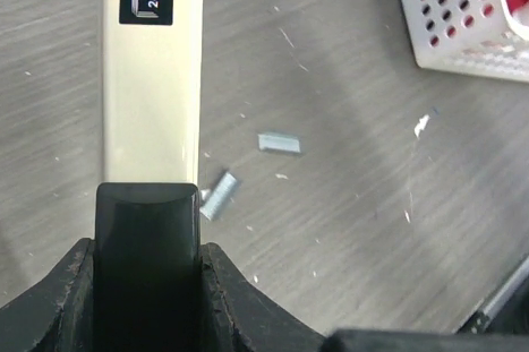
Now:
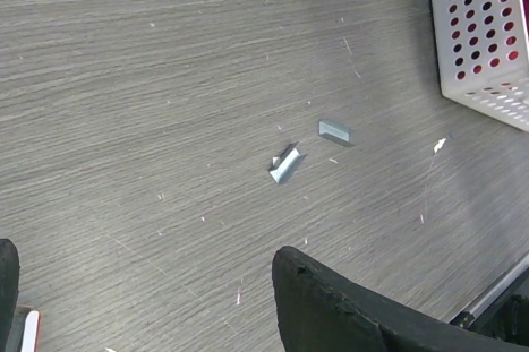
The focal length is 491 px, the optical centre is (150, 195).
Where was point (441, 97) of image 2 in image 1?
[417, 69]
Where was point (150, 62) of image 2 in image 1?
[28, 118]
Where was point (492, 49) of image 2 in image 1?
[463, 6]
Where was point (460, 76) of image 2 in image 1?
[434, 42]
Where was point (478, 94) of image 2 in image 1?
[460, 58]
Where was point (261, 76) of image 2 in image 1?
hidden
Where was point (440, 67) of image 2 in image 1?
[410, 34]
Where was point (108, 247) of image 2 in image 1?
out of view
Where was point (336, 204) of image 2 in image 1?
[292, 226]
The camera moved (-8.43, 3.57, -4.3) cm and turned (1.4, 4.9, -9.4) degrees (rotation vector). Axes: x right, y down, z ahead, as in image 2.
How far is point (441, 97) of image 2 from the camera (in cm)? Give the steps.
In image 1: (417, 69)
Lens distortion: small
Without the rotation = (417, 69) rotated by (-1.4, -4.9, 9.4) degrees = (379, 126)
Shift in x = 379 - 441 = -62 px
Pixels from centre = 379 - 150 = 229 px
Depth = (focal length * move right - pixels from centre * move ahead) / shift = (491 * (-8.43) - 229 * (-4.3)) / (-62) = (-4139.13 - (-984.7)) / (-62) = -3154.43 / (-62) = 50.9 cm
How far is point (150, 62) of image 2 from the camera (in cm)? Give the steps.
In image 1: (28, 118)
Lens distortion: small
Without the rotation = (28, 118) rotated by (-1.4, -4.9, 9.4) degrees = (-3, 106)
Shift in x = -3 - 150 = -153 px
Pixels from centre = -3 - 150 = -153 px
Depth = (focal length * move right - pixels from centre * move ahead) / shift = (491 * (-8.43) - (-153) * (-4.3)) / (-153) = (-4139.13 - 657.9) / (-153) = -4797.03 / (-153) = 31.4 cm
